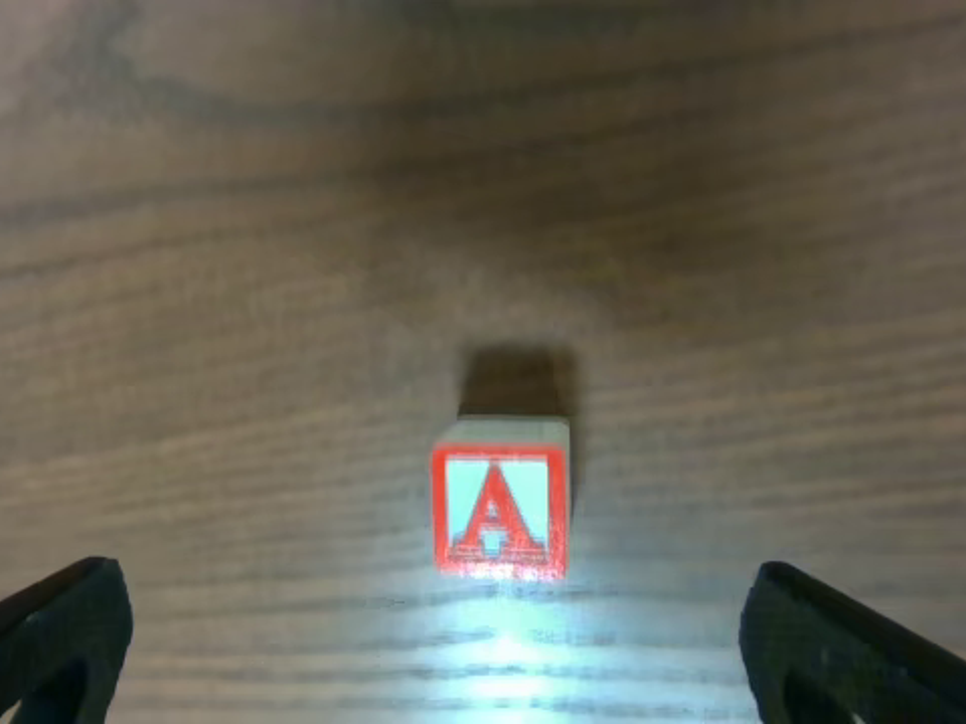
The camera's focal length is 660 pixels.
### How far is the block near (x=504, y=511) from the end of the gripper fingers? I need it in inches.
2.0 inches

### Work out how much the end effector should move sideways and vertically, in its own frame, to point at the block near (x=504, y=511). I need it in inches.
0.7 inches to the right; 0.8 inches down

